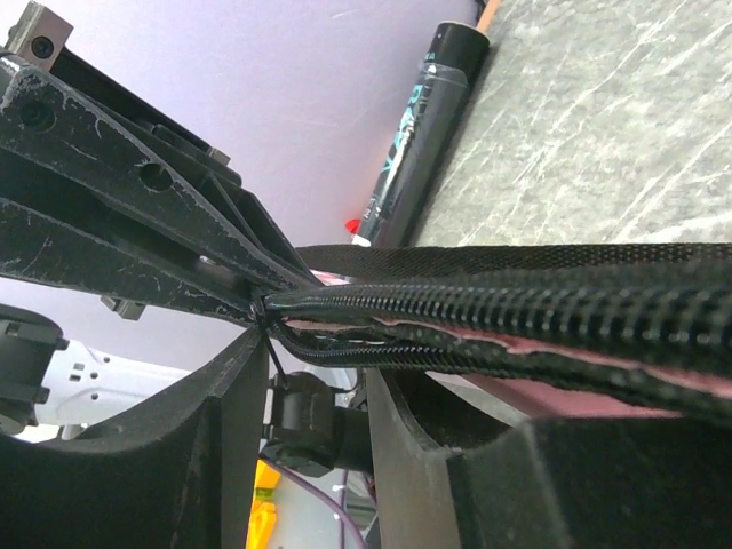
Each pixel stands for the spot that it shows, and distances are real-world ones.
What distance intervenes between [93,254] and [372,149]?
0.600 metres

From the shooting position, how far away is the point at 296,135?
67.0cm

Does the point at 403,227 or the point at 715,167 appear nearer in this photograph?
the point at 715,167

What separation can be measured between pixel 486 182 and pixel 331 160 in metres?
0.250

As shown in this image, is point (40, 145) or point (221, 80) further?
point (221, 80)

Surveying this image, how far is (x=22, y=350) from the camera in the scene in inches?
15.41

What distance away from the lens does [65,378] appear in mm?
402

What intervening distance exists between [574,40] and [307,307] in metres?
0.459

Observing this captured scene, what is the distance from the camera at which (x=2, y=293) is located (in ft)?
1.985

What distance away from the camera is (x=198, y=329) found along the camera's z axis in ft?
2.451

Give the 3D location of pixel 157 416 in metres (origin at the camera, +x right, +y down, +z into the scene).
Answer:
(-0.034, 0.023, 0.077)

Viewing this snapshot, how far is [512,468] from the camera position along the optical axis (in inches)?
1.38

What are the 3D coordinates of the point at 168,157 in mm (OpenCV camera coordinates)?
(-67, -40, 164)

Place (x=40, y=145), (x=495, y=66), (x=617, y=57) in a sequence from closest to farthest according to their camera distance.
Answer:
1. (x=40, y=145)
2. (x=617, y=57)
3. (x=495, y=66)

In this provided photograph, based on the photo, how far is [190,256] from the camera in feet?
0.510

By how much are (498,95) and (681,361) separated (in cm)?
55.1

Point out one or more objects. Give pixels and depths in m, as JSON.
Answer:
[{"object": "zipper", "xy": [549, 303], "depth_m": 0.078}]

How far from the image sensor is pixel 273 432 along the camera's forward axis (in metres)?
0.449
